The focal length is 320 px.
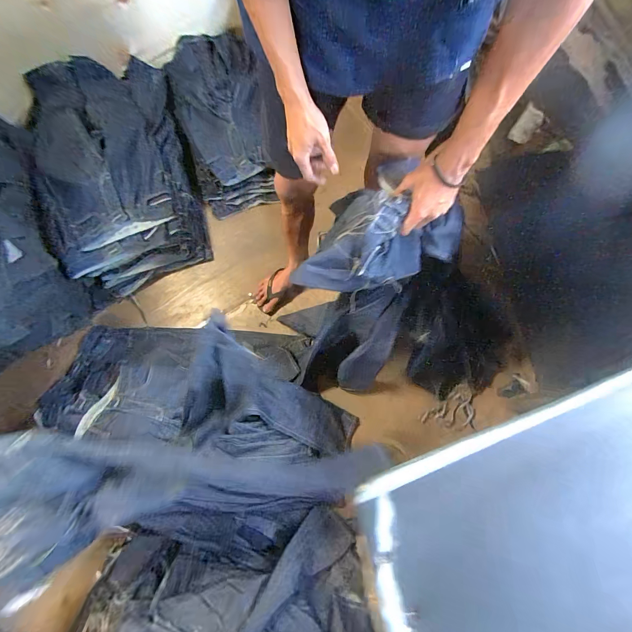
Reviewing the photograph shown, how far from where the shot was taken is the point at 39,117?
3.757ft

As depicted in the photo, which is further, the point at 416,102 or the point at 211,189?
the point at 211,189

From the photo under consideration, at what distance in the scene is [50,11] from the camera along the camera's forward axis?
108.3 centimetres

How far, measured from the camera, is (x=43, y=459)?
54.1cm

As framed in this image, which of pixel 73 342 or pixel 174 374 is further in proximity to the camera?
pixel 73 342

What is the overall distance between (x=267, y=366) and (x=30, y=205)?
3.171 feet

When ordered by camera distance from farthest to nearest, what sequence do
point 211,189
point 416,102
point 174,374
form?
point 211,189 → point 174,374 → point 416,102

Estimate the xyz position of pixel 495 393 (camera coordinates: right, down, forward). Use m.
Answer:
(0.599, 0.260, 1.074)

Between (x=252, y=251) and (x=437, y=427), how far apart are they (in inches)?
35.73

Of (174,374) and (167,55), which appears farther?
(167,55)

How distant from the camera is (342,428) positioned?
1064 millimetres

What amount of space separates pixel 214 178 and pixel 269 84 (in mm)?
382

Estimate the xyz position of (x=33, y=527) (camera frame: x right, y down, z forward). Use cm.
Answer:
(-49.3, 36.9, 56.1)

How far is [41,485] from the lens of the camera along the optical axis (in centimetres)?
53.9

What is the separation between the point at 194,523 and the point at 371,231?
877 millimetres

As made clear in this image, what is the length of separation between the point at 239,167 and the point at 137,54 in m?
0.674

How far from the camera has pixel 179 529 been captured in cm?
84.5

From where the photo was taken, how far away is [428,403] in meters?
1.083

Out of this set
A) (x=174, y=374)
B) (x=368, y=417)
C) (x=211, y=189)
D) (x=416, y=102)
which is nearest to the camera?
(x=416, y=102)

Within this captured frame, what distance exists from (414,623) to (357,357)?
0.659 meters

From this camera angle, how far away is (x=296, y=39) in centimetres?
45.1

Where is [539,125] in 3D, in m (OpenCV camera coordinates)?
(0.840, -0.715, 1.210)

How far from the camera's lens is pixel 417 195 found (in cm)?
53.7
